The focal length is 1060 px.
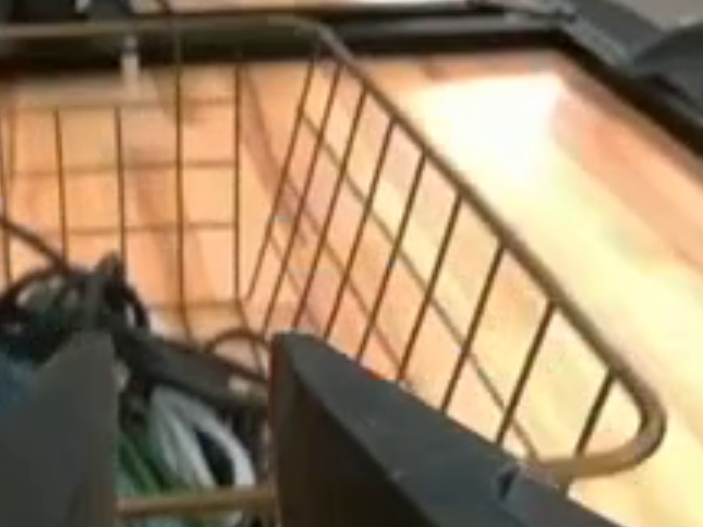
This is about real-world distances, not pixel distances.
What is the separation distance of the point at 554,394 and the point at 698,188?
0.224 m

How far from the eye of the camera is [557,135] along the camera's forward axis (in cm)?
67.2

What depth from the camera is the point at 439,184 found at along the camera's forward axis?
60.5cm

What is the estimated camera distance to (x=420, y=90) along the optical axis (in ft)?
2.379

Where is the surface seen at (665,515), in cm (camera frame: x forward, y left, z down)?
(39.8, -10.1, 8.4)

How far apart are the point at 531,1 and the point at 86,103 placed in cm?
36.1

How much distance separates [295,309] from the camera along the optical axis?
0.488 metres

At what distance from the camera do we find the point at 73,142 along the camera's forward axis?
62.1 cm

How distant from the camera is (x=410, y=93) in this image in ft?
2.375

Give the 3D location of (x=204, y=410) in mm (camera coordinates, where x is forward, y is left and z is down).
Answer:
(348, 48, 48)

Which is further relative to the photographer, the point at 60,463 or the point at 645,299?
the point at 645,299

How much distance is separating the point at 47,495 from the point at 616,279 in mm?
483

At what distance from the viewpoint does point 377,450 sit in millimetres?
82

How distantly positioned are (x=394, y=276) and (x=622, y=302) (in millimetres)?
99

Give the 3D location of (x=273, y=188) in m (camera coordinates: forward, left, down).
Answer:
(0.590, 0.045, -0.041)

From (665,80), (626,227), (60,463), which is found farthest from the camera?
(665,80)

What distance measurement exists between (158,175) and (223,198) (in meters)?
0.045

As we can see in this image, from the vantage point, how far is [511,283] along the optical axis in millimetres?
520

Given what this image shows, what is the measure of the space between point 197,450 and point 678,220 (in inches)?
13.27

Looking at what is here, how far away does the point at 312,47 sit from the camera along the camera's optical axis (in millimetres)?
766

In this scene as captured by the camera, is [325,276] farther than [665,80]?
No

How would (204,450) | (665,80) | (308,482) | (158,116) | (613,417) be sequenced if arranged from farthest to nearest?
1. (665,80)
2. (158,116)
3. (613,417)
4. (204,450)
5. (308,482)

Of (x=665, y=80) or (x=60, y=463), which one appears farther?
(x=665, y=80)
